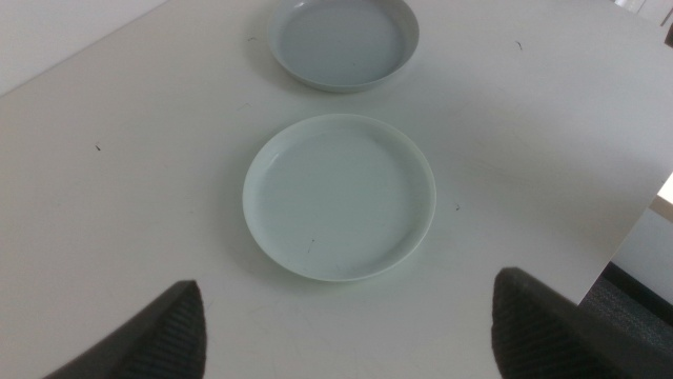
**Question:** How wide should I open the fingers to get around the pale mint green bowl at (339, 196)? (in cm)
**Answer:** 19.3 cm

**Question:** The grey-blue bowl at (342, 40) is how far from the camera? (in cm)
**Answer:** 63.2 cm

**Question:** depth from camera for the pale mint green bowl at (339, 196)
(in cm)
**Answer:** 48.9 cm

